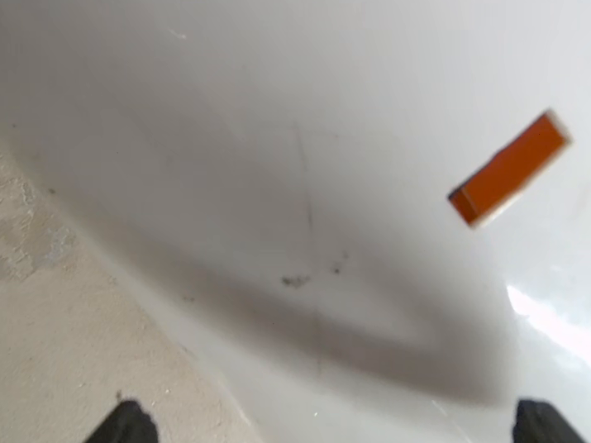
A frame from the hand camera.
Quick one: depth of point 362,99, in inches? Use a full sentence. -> Measured from the camera, point 362,99 is 3.4 in away.
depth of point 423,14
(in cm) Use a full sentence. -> Point 423,14 has a depth from the camera of 8.2 cm.
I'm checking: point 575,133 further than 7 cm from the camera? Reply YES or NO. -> YES
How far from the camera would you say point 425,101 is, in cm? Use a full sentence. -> From the lens, point 425,101 is about 8.5 cm away.
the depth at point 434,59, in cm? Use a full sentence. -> The camera sees point 434,59 at a depth of 8.4 cm.
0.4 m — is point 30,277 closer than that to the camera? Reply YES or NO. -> YES
